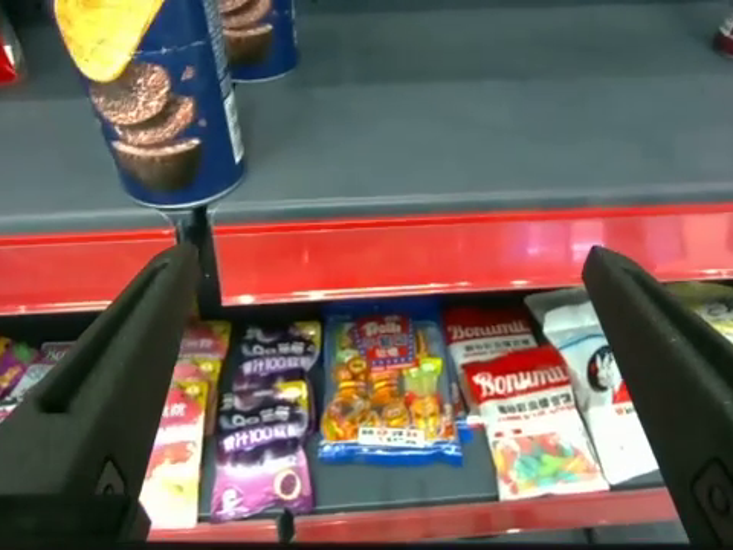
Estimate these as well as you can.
(1) Out of the point at 75,222 and the point at 329,310, which one is the farther away?
Solution: The point at 329,310.
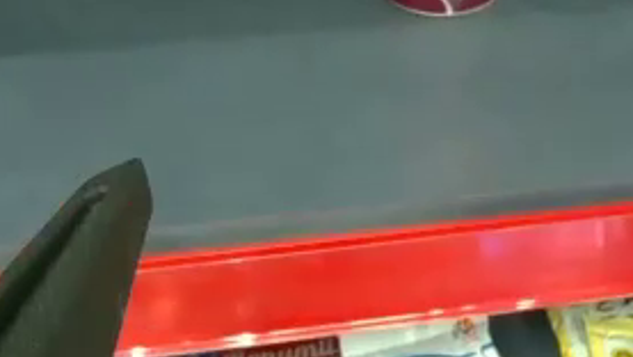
(2) Out of the point at 490,122 and the point at 599,248, which one is the farther away?
Solution: The point at 490,122.
